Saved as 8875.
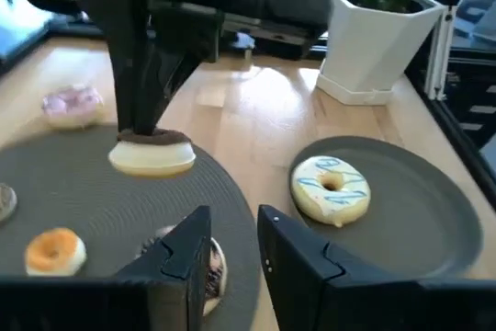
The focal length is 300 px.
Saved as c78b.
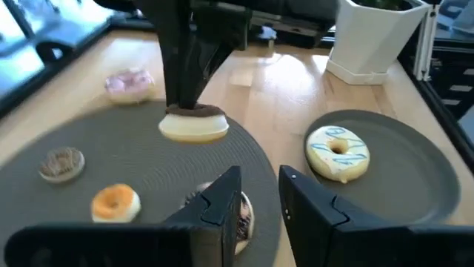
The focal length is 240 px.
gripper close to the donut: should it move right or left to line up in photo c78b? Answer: Right.
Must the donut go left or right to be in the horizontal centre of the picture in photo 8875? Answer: Left.
